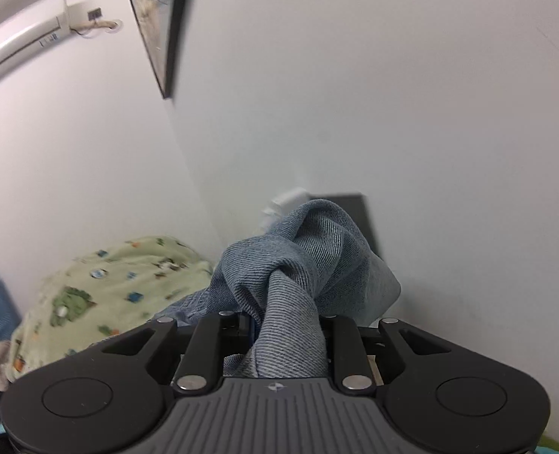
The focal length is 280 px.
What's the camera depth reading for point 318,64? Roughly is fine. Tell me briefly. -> Somewhere near 255 millimetres.
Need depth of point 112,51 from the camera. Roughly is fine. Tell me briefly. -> Around 1086 millimetres.
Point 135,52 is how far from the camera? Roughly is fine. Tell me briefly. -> It's about 1137 millimetres away.
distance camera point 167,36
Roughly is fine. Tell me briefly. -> Estimated at 564 millimetres.
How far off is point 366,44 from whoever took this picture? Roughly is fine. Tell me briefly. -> It's roughly 192 millimetres from the lens.
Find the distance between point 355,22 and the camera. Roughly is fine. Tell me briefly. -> Point 355,22 sits about 187 millimetres away.
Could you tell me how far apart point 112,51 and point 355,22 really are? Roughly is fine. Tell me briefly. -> About 1507 millimetres.
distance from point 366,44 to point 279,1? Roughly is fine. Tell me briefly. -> About 136 millimetres, straight-line.
